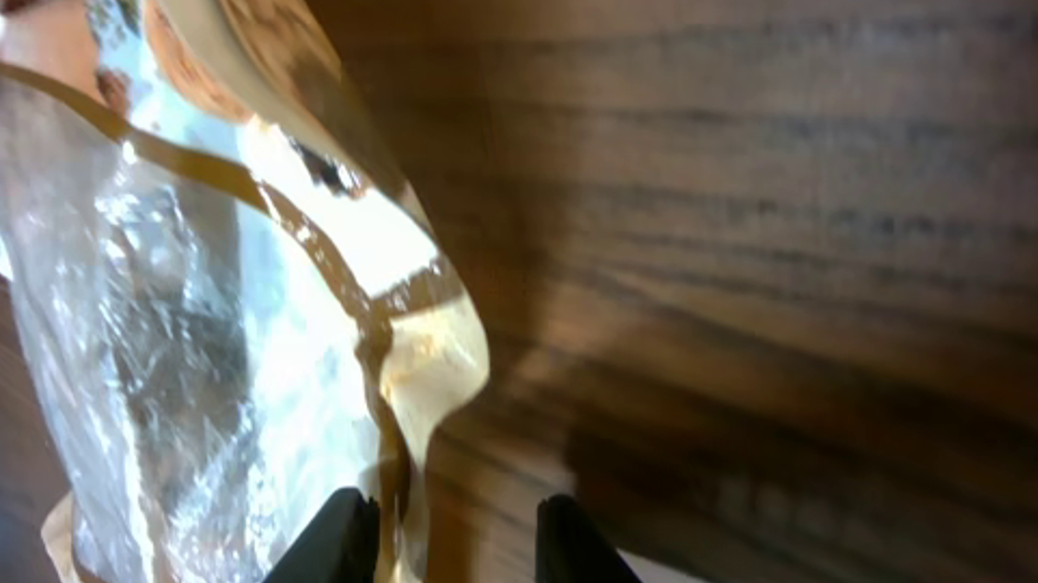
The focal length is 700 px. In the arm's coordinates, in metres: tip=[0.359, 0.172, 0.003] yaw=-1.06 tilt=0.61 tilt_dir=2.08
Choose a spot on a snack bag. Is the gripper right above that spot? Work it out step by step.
Snack bag: at (255, 350)
Spot straight below the gripper: (517, 480)
Error right in the picture ~ -0.027 m
Error up in the picture ~ 0.024 m
Picture right, in the arm's axes = (cos(yaw), sin(yaw)) = (cos(-1.06), sin(-1.06)) = (0.489, -0.872)
Picture up, in the arm's axes = (-sin(yaw), cos(yaw)) = (0.872, 0.489)
Move = error right * picture right + error up * picture up = -0.027 * (0.489, -0.872) + 0.024 * (0.872, 0.489) = (0.008, 0.035) m
Target = tip + move = (0.359, 0.172) + (0.008, 0.035) = (0.367, 0.207) m
Length of the move = sqrt(0.008**2 + 0.035**2) = 0.036 m
Lined up (within 0.02 m)? 0.036 >= 0.02, so no
